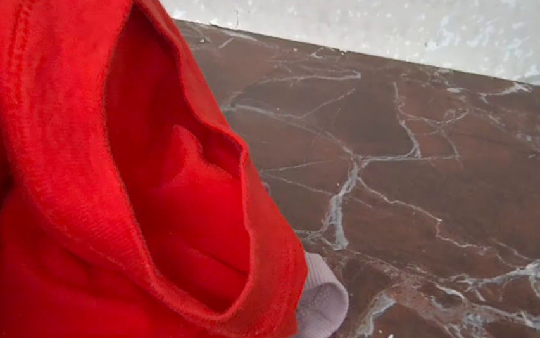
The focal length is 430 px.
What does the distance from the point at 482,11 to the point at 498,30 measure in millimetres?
25

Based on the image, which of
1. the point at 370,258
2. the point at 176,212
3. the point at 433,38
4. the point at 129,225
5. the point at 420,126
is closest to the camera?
the point at 129,225

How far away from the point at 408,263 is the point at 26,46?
0.193 metres

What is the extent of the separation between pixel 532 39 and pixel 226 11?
0.294 meters

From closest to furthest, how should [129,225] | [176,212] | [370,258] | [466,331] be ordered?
[129,225] < [176,212] < [466,331] < [370,258]

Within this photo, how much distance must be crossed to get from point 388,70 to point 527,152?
133mm

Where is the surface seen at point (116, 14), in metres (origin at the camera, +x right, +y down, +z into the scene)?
(-0.044, -0.040, 0.135)

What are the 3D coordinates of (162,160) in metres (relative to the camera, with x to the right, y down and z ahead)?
(-0.038, -0.002, 0.157)

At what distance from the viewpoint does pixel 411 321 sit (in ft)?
0.661

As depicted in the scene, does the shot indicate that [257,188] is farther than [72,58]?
Yes

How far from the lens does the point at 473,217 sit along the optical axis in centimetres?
26.1

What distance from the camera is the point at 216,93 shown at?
1.099 feet

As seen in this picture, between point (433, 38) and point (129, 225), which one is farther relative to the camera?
point (433, 38)

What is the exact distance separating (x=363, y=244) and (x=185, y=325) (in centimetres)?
13.6

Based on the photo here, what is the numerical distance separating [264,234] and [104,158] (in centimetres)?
5.4

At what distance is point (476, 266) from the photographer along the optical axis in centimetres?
23.2

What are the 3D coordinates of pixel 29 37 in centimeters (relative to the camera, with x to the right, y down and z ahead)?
(-6.2, -3.0, 12.2)

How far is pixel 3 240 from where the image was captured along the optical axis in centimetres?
11.3

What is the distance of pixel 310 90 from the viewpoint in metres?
0.353

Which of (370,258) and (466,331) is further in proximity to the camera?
(370,258)

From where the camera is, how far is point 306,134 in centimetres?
30.9

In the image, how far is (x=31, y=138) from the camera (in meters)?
0.115

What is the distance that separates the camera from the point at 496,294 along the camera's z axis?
218 mm
